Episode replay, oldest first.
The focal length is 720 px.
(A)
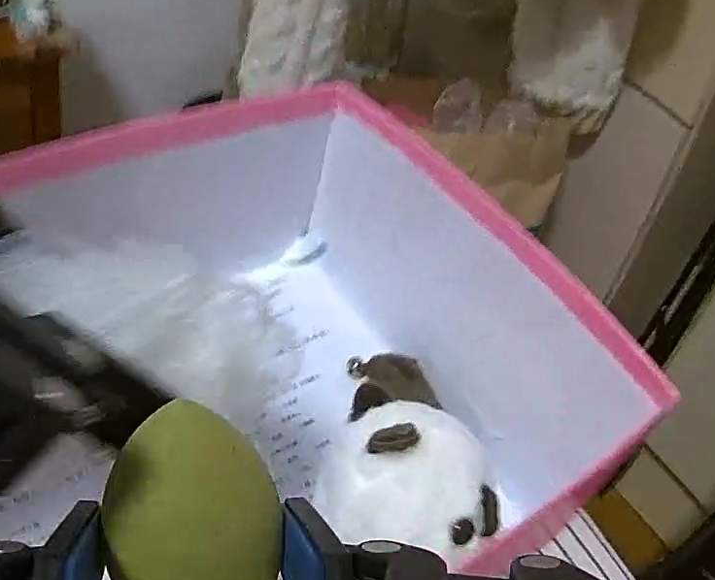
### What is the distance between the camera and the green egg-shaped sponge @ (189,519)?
11.9cm

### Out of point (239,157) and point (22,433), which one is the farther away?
point (239,157)

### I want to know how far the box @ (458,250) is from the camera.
30.5cm

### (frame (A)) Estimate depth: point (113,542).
12.0cm

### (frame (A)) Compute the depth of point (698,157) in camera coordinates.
103.0cm

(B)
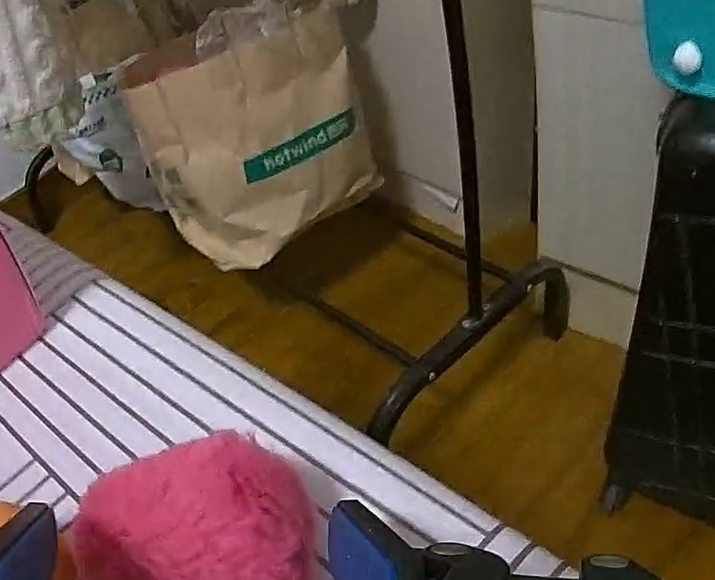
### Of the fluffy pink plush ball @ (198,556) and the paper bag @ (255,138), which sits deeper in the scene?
the paper bag

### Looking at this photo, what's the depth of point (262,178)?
97.7cm

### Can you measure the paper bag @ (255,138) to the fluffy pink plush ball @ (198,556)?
86.0cm

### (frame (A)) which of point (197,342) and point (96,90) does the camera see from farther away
point (96,90)

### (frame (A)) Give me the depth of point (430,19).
127.4cm

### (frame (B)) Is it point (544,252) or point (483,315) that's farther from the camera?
point (544,252)

